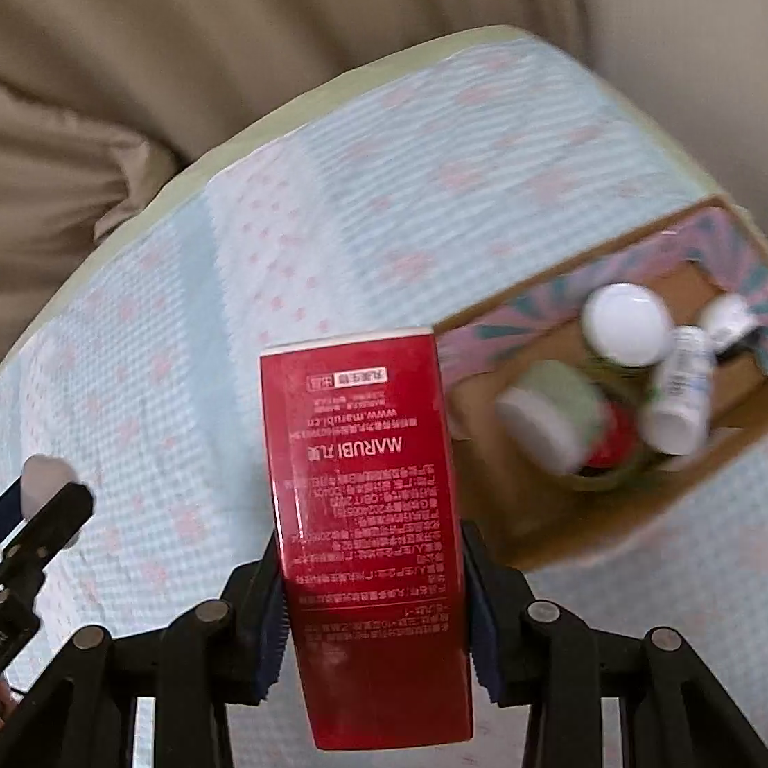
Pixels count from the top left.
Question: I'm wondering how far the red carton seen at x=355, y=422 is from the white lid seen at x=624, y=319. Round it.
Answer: My estimate is 28 cm.

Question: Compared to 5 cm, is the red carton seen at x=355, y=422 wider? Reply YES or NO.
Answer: NO

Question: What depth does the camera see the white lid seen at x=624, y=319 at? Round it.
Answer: Maybe 28 cm.

